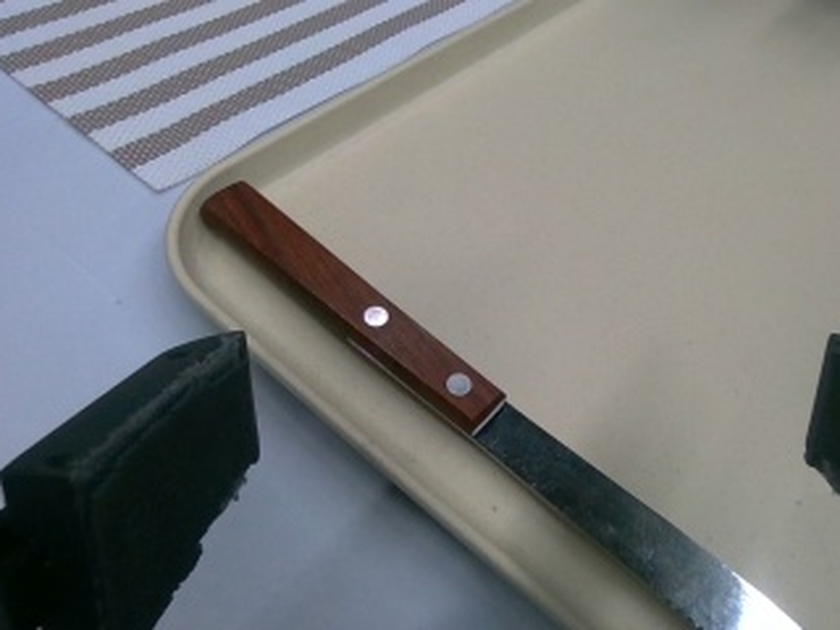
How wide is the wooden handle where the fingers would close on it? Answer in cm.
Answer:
1.3
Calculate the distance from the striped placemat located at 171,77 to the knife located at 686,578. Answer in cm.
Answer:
22.8
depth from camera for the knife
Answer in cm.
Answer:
12.1
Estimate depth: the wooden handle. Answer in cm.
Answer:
14.2
